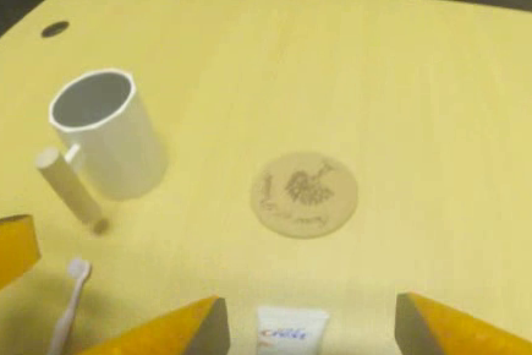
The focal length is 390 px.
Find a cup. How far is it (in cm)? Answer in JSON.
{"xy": [102, 123], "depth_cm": 25.3}
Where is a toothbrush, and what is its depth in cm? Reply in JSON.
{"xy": [80, 267], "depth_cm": 26.1}
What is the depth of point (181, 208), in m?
0.312
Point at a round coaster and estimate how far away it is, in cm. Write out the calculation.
Position in the image: (302, 187)
Endpoints: (251, 195), (357, 195)
Apparent span = 357 − 251 = 106 px
Actual span ≈ 8.9 cm
Distance from the camera = focal length × actual span / apparent span = 390 × 8.9 / 106 = 32.7 cm
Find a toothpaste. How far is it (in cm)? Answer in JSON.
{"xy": [292, 328], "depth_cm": 22.5}
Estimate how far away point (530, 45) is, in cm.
50.6
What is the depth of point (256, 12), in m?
0.564
